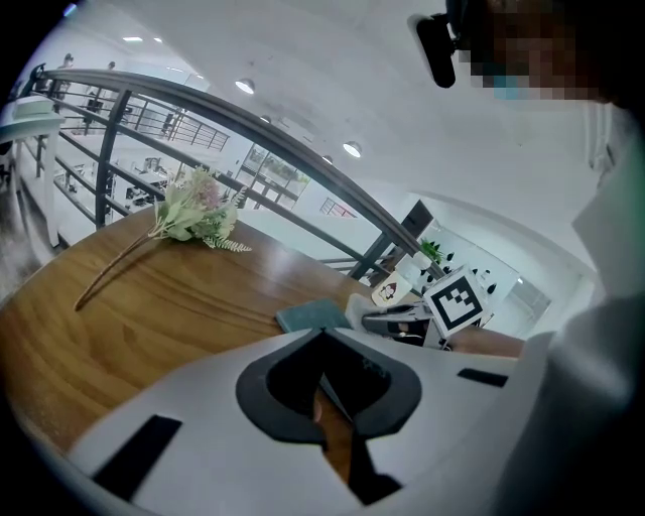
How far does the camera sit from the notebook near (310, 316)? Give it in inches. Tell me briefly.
9.6 inches or so.

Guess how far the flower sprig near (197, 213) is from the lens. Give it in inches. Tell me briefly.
Looks like 7.2 inches.

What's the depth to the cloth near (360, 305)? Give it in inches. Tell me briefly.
It's 10.8 inches away.

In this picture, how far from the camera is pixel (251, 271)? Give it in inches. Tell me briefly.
The camera is 10.6 inches from pixel (251, 271).

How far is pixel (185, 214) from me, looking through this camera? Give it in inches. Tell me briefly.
Around 6.9 inches.

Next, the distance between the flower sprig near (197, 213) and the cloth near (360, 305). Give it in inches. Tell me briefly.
The distance is about 12.3 inches.

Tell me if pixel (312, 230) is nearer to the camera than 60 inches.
yep

